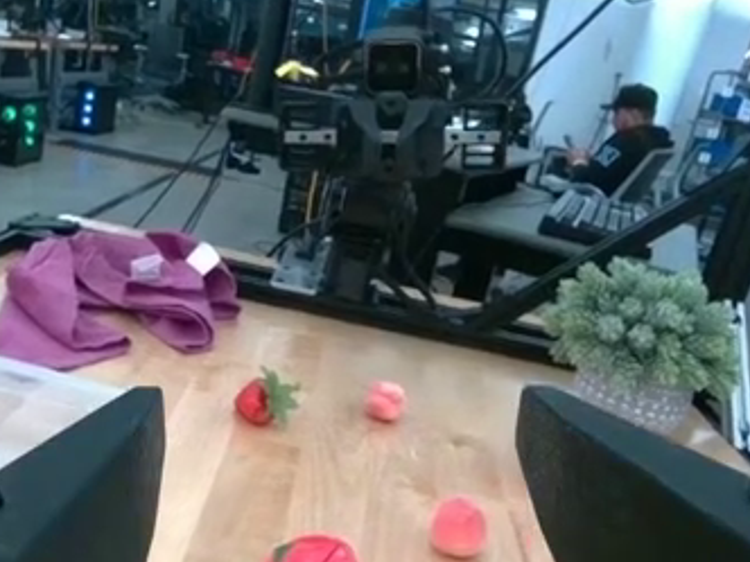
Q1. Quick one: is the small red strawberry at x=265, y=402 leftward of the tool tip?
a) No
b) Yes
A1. b) Yes

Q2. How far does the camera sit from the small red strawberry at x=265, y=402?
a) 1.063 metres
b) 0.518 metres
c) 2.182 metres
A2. b) 0.518 metres

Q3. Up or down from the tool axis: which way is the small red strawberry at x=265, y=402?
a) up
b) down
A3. b) down

